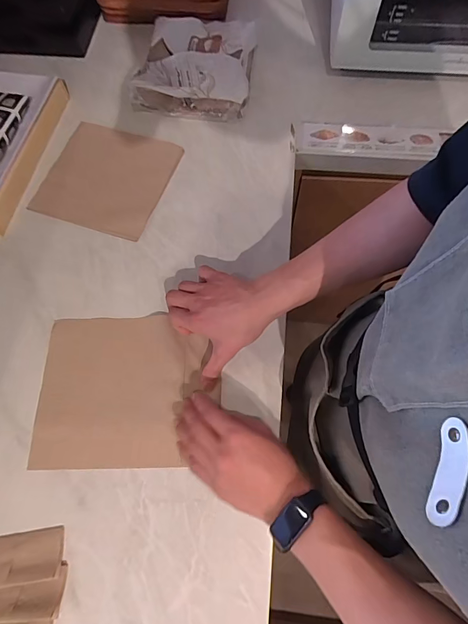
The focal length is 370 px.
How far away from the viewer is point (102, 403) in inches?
19.28

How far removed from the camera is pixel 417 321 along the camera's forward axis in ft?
0.914

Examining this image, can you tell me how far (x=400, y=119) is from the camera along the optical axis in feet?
2.146

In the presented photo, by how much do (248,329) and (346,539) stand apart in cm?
23.0

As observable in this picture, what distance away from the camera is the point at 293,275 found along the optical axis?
0.417 metres

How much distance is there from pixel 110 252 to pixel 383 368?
0.442 m

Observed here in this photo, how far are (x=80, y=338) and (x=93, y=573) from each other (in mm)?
288

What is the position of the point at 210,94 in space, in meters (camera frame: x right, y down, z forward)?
(-0.042, -0.383, 0.646)

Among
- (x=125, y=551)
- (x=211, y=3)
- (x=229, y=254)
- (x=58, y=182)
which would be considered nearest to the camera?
(x=125, y=551)

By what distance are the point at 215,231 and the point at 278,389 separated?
26.6 cm

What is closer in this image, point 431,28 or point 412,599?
point 412,599

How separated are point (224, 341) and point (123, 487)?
218 millimetres

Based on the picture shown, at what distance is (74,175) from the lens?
629 mm

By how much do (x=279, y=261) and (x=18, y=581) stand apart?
52.2cm

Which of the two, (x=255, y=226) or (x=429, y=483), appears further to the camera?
(x=255, y=226)

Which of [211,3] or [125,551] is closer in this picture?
[125,551]

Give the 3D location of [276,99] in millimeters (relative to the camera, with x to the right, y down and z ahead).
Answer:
(78, -391, 676)

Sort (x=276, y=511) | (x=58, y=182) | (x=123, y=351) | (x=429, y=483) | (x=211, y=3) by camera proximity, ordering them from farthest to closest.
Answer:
1. (x=211, y=3)
2. (x=58, y=182)
3. (x=123, y=351)
4. (x=276, y=511)
5. (x=429, y=483)

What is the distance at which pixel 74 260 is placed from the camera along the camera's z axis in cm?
56.9

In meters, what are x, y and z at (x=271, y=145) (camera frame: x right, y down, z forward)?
(0.066, -0.295, 0.648)

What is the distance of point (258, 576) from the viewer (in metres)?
0.411

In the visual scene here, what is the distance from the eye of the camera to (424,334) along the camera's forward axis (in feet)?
0.853

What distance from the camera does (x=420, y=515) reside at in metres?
0.226
